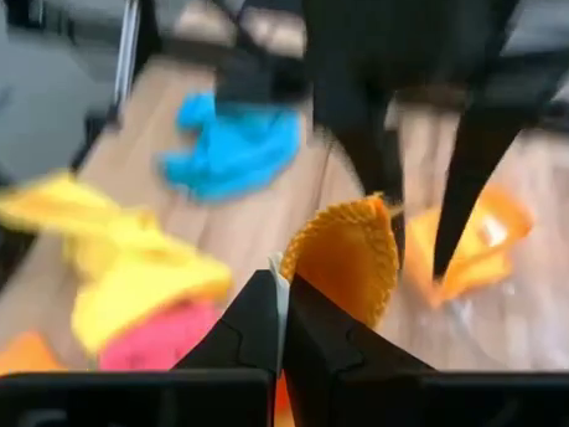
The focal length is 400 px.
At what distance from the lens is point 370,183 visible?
0.184m

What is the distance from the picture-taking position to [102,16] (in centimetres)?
69.2

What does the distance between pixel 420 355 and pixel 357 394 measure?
0.432 meters

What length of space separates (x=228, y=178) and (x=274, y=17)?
0.408 meters

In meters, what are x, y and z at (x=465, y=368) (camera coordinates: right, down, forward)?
(0.189, 0.163, 0.443)

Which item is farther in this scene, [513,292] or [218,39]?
[218,39]

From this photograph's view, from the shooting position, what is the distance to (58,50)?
69.1 cm

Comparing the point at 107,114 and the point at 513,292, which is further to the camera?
the point at 107,114

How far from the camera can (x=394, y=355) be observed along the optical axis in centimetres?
6.4

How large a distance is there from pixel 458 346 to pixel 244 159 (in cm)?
33.4

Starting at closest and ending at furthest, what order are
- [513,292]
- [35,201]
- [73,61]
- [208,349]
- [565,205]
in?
1. [208,349]
2. [35,201]
3. [513,292]
4. [565,205]
5. [73,61]

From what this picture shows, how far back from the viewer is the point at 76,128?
0.585 m

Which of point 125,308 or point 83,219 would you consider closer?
point 125,308

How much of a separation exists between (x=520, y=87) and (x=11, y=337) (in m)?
0.487

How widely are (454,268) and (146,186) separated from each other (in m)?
0.391

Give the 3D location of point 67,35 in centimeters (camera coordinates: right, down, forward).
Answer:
(-40.1, -32.9, 70.7)

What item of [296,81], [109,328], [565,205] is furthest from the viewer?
[565,205]

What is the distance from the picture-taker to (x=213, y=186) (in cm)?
52.8

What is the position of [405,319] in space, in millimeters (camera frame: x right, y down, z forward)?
(135, 119, 467)

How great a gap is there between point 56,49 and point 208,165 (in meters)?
0.428

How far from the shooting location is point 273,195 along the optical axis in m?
0.546

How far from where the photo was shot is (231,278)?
0.437 m

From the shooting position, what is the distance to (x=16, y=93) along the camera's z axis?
632mm
